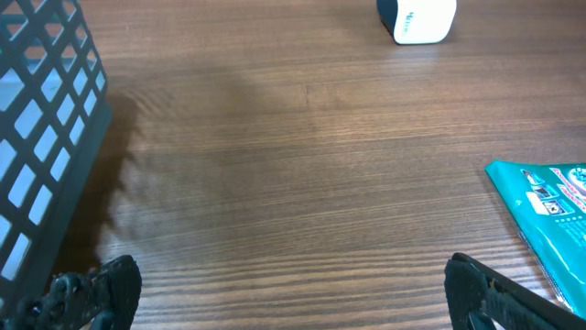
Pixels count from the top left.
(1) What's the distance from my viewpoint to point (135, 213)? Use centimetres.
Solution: approx. 25.7 centimetres
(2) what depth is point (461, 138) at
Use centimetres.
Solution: approx. 32.7 centimetres
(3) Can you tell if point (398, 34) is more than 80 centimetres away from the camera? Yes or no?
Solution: no
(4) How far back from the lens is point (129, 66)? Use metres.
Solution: approx. 0.394 metres
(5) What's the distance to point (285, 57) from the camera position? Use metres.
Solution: approx. 0.418 metres
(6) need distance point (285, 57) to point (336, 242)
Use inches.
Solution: approx. 11.0 inches
